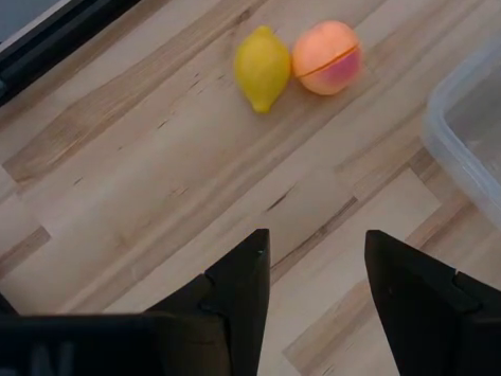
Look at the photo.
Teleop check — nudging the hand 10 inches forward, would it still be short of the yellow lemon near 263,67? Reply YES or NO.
NO.
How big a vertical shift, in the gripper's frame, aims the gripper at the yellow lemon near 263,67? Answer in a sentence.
In end-effector coordinates, the vertical delta from the gripper's pointing axis to the yellow lemon near 263,67 is 2.1 inches up.
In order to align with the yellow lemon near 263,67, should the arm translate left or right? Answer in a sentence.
With respect to the fingers, the yellow lemon near 263,67 is located on the left.
